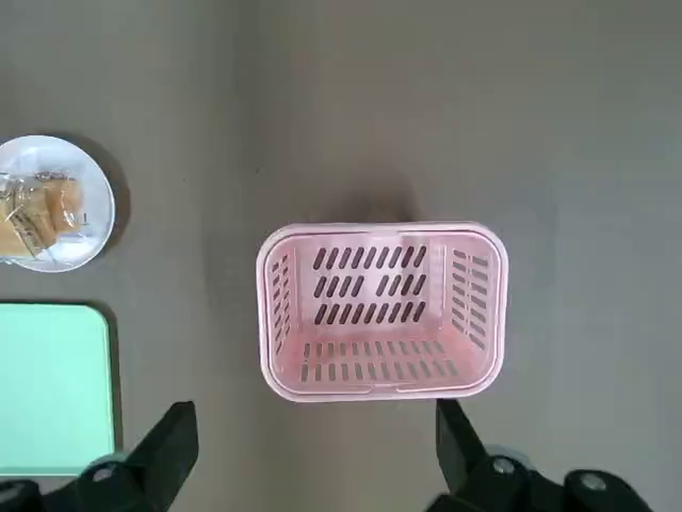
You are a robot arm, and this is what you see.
From where the picture was taken, the small pink basket at (380,313) is about 0.610 meters away.
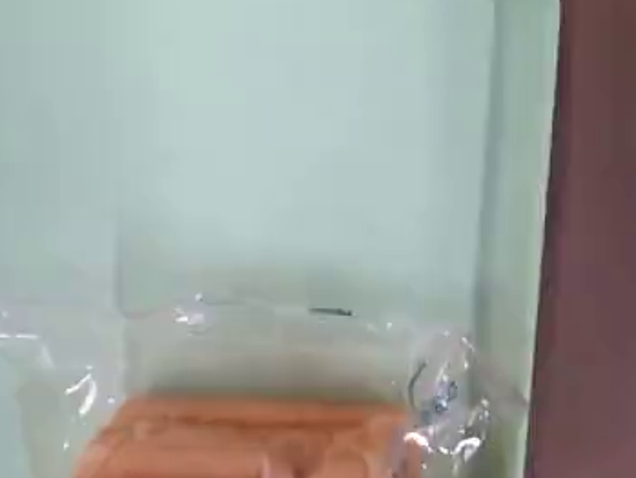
From where the picture was taken, the point at (379,464) is about 0.135 meters away.
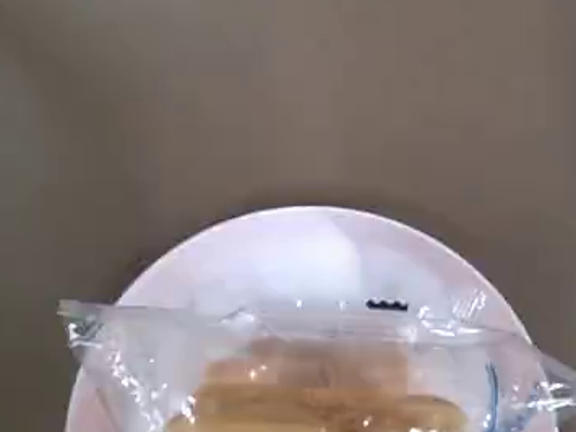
From where the picture was taken, the white plate at (325,244) is about 0.247 meters away.
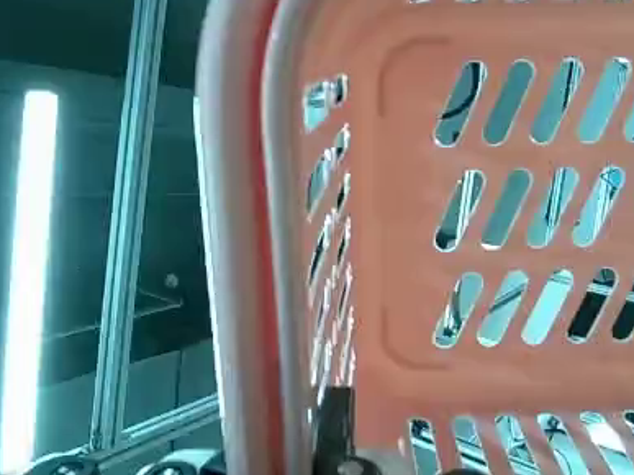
From where the picture was taken, the basket at (566,205) is about 0.238 meters away.
